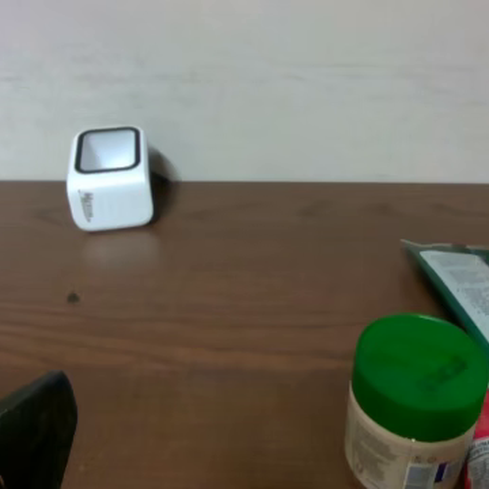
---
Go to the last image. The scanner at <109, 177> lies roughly 440 millimetres from the fingertips.
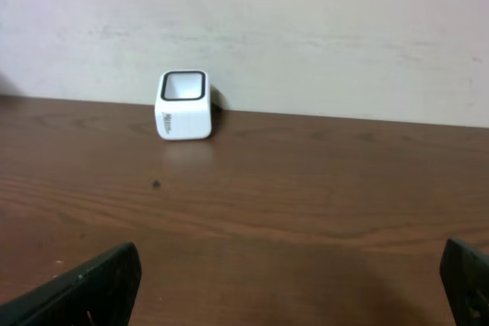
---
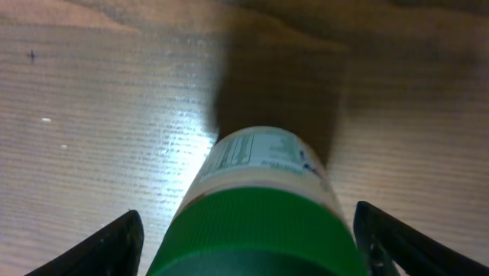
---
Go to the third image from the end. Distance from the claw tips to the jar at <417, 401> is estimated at 123 millimetres.
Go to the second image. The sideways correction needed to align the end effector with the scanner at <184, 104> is 164 millimetres to the left.
